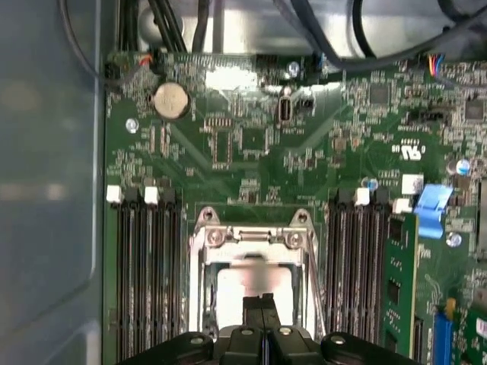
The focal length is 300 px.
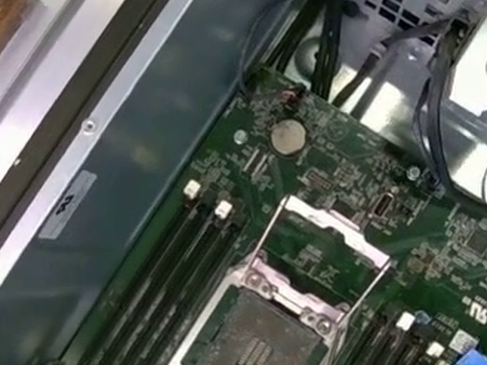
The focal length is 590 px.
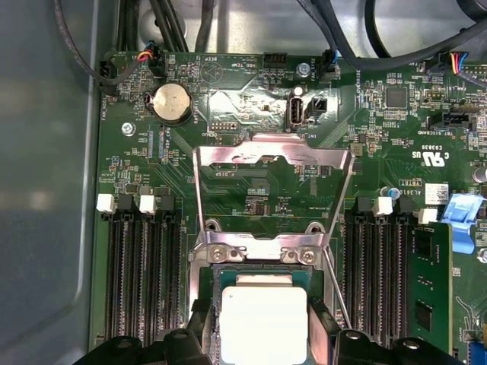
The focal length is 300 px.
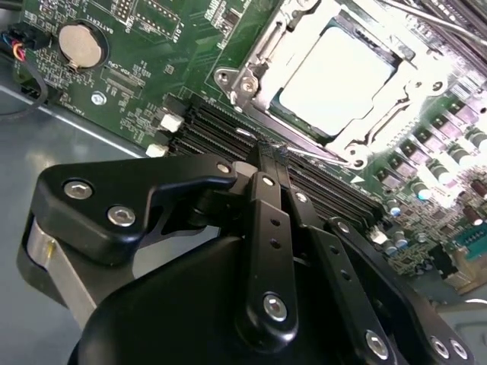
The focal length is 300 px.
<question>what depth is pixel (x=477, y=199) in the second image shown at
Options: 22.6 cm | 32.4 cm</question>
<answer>32.4 cm</answer>
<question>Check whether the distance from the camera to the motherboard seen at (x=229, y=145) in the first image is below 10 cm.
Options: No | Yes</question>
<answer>No</answer>
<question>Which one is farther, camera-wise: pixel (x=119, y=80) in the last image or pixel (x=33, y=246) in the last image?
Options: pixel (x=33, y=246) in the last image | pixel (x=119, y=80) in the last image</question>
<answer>pixel (x=119, y=80) in the last image</answer>
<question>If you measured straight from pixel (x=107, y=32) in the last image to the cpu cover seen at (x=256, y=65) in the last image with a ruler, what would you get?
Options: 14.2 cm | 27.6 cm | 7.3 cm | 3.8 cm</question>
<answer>7.3 cm</answer>
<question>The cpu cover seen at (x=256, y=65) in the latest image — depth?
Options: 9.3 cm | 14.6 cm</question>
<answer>14.6 cm</answer>
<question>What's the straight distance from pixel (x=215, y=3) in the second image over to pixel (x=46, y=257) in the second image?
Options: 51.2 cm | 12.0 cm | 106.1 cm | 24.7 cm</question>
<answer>12.0 cm</answer>
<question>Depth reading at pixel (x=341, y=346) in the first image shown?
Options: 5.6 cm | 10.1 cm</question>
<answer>10.1 cm</answer>
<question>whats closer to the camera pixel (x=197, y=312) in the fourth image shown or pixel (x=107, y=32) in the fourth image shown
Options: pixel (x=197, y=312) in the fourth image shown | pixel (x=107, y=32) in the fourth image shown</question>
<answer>pixel (x=197, y=312) in the fourth image shown</answer>
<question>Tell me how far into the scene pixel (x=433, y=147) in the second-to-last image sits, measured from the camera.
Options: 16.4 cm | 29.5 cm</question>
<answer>16.4 cm</answer>
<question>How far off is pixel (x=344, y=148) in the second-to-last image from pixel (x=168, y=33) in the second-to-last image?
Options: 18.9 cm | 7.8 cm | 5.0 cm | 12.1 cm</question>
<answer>12.1 cm</answer>
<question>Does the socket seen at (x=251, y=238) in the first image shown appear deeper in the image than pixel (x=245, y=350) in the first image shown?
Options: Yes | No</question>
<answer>Yes</answer>
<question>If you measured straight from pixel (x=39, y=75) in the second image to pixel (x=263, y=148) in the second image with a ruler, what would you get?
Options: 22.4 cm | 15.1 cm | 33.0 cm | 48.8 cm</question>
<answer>15.1 cm</answer>
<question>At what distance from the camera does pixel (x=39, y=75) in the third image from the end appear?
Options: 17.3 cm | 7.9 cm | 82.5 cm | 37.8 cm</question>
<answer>37.8 cm</answer>
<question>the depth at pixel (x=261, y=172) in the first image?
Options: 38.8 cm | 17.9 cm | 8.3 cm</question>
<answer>17.9 cm</answer>
